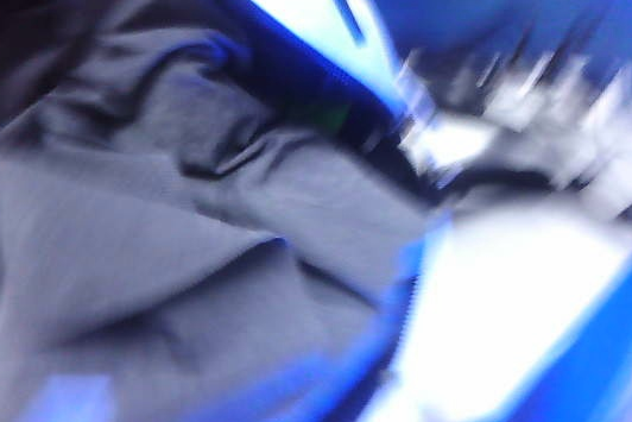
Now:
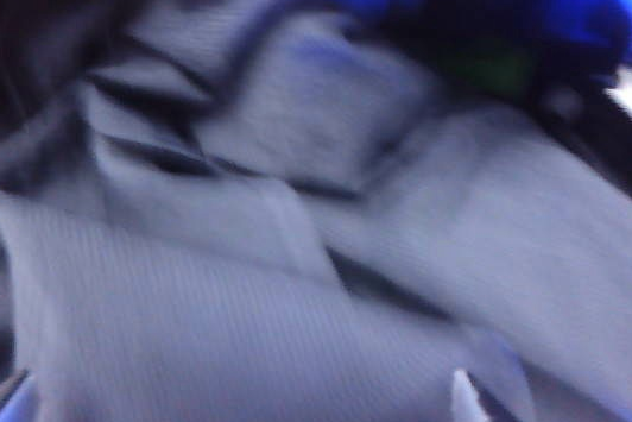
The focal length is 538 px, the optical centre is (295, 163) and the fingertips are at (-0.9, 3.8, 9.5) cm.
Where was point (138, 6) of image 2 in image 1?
[80, 57]
